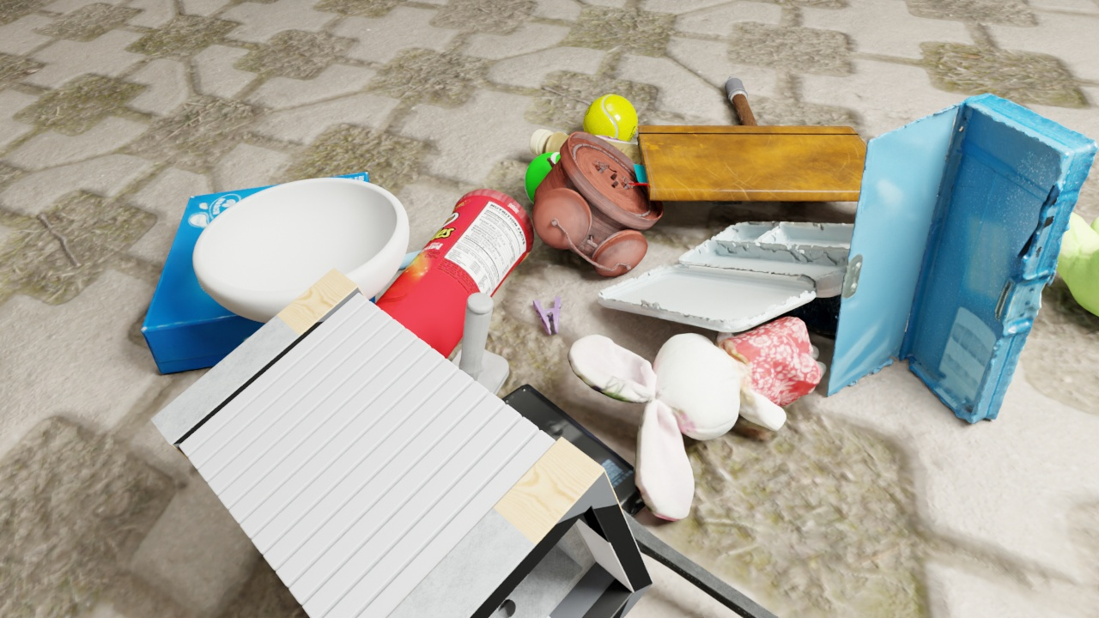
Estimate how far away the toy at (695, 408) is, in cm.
59.4
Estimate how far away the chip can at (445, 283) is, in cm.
70.8
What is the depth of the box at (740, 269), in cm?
66.8
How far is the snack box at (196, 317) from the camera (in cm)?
78.8
